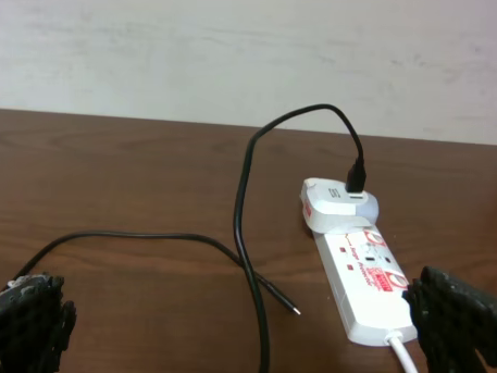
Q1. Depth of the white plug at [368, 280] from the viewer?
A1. 28.9 centimeters

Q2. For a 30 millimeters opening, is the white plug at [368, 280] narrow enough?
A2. No

